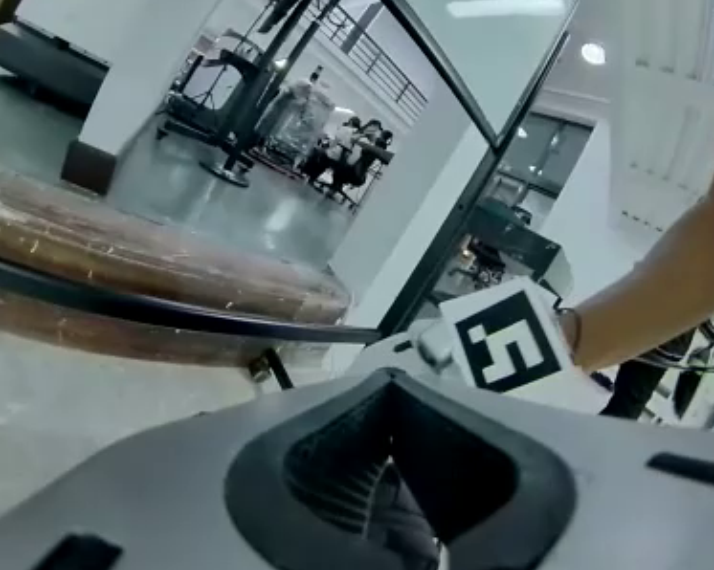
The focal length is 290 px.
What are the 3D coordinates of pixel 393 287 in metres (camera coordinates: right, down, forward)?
(0.119, 0.011, 0.957)

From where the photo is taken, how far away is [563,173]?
431.1 cm

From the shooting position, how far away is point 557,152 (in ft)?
14.38

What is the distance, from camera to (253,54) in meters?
2.14

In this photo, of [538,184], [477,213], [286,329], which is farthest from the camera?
[538,184]

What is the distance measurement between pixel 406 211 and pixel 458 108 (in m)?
0.38

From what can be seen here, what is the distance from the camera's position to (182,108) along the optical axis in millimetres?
2187

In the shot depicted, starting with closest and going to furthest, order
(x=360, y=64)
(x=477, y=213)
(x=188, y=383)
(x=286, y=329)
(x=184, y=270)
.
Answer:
(x=286, y=329) → (x=184, y=270) → (x=188, y=383) → (x=477, y=213) → (x=360, y=64)

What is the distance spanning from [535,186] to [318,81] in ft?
14.46

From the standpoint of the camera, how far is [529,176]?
15.862 ft

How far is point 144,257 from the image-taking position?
533 millimetres

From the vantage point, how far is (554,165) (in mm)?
4447

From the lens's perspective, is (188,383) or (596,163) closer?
(188,383)

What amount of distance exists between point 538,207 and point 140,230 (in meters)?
5.82

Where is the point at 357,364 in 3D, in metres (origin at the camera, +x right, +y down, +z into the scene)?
(0.000, 0.067, 0.244)

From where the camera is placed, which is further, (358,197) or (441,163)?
(358,197)

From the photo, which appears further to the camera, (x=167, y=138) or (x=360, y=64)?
(x=360, y=64)

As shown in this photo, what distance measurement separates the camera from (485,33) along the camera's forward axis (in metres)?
0.29

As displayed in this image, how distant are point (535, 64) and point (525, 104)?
80 mm

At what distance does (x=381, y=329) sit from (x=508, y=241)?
843 mm

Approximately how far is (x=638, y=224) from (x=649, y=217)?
366 millimetres

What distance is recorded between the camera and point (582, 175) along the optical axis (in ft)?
12.89

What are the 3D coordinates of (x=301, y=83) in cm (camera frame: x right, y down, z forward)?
(-62.0, -204.2, 251.8)
